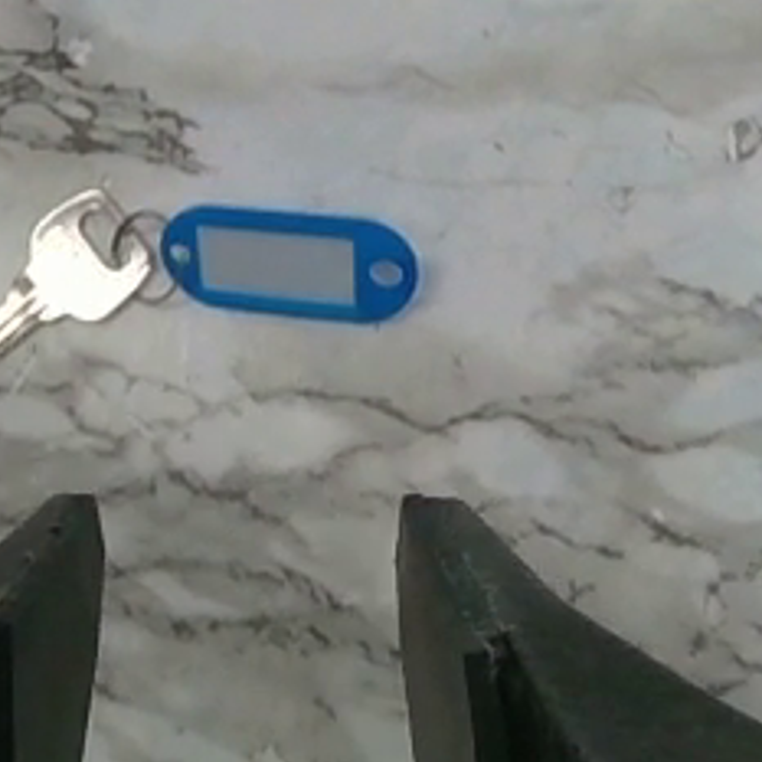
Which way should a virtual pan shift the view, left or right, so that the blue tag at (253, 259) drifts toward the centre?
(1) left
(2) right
(1)

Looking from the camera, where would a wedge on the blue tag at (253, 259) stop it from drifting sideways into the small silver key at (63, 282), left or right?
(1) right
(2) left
(2)

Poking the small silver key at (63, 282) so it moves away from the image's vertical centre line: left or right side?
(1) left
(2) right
(2)

